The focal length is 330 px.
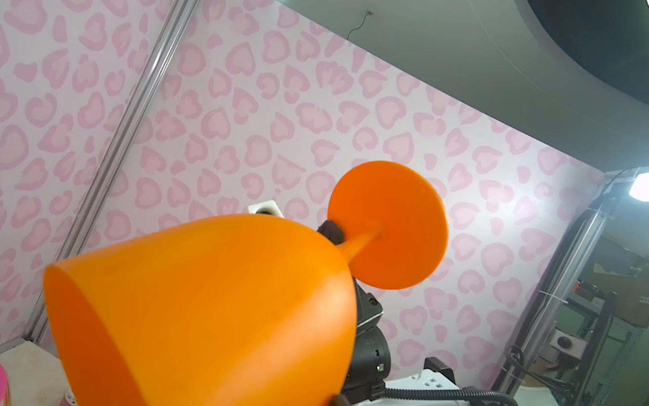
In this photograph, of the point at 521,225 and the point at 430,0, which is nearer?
the point at 521,225

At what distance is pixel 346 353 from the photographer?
0.328 ft

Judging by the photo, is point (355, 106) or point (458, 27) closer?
point (355, 106)

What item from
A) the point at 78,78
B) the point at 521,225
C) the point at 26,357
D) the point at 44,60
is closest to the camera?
the point at 44,60

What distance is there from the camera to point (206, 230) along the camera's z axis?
8.8 centimetres

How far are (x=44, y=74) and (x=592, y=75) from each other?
9.201 feet

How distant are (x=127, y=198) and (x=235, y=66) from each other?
0.396 metres

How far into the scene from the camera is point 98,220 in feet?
2.329

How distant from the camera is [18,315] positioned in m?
0.606

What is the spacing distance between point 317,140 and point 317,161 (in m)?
0.045

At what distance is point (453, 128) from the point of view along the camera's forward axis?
83.6cm

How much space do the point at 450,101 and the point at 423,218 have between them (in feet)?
2.374

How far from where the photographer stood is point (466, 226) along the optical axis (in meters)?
0.823

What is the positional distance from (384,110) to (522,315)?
54.2 cm

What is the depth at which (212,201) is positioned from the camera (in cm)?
75.3

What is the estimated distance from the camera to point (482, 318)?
0.810 meters

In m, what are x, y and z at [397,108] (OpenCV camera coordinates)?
(0.162, -0.205, 0.823)

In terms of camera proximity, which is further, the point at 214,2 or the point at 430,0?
the point at 430,0

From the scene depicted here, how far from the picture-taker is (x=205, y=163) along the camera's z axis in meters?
0.754

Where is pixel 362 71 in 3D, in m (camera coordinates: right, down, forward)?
(0.079, -0.287, 0.816)

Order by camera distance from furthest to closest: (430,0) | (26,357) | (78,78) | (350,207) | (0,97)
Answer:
1. (430,0)
2. (26,357)
3. (78,78)
4. (0,97)
5. (350,207)

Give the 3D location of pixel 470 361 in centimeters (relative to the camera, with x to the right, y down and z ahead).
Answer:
(33.1, 34.8, 80.2)

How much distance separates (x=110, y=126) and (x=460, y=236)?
83.7 cm
